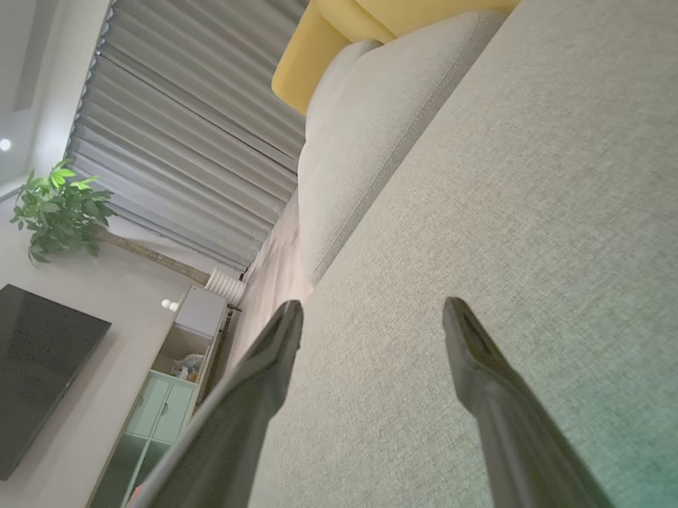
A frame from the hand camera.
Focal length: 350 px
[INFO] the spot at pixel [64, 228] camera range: 3.01 metres
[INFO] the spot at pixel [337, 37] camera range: 2.46 metres
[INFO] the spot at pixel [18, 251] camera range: 2.90 metres
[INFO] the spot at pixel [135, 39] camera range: 3.19 metres
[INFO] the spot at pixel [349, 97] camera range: 0.98 metres
